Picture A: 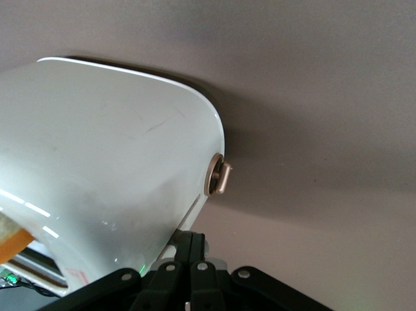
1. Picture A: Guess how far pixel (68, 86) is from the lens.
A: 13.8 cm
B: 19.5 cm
B
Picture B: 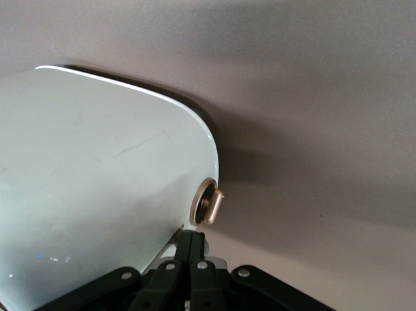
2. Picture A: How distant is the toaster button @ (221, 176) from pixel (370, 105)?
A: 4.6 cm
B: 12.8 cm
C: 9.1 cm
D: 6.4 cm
B
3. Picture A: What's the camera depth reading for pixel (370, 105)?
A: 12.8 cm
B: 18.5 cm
B
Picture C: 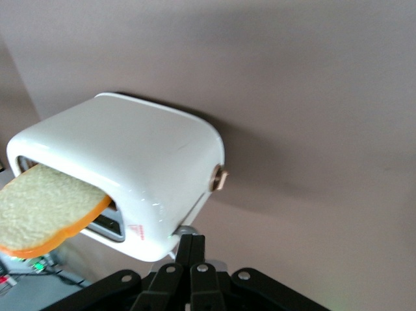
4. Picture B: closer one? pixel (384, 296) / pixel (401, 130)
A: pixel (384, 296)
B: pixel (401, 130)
B
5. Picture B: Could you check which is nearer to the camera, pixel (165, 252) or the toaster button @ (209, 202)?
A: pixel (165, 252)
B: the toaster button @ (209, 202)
A
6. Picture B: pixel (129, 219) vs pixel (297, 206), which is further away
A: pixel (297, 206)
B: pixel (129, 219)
A
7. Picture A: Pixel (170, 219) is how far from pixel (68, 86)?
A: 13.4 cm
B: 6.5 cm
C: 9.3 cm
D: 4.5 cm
A
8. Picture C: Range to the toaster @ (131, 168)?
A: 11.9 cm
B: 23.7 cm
B
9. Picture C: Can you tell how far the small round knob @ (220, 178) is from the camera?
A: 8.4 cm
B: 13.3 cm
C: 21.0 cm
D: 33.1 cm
D
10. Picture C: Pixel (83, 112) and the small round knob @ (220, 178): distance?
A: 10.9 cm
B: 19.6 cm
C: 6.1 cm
B
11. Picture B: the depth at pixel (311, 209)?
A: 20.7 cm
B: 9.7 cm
A
